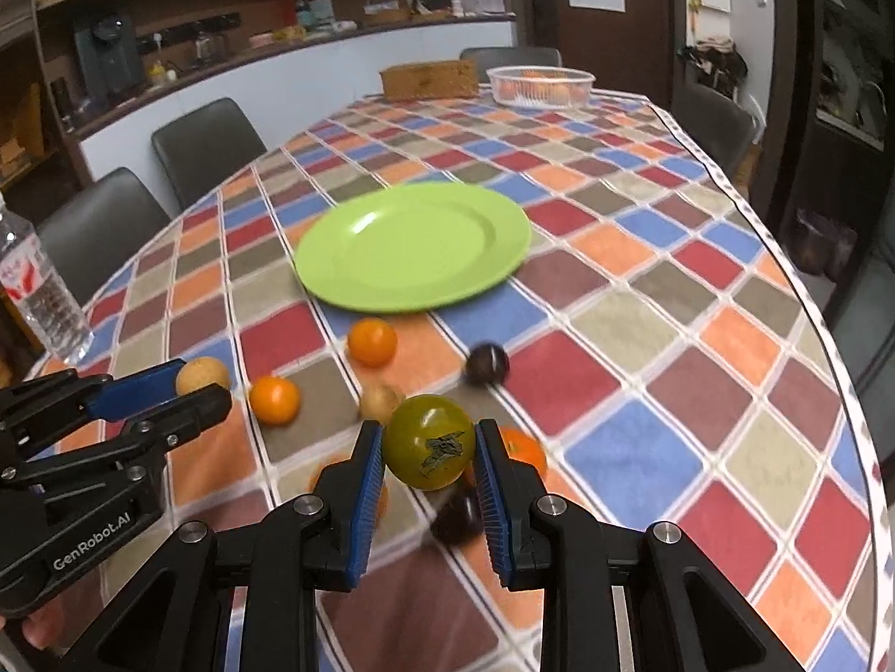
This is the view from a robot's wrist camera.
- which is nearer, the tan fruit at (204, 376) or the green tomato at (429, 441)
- The green tomato is nearer the lens.
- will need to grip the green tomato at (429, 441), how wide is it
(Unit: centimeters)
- 2.8 cm, roughly.
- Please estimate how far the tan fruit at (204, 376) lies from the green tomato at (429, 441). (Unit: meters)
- Just about 0.114 m.
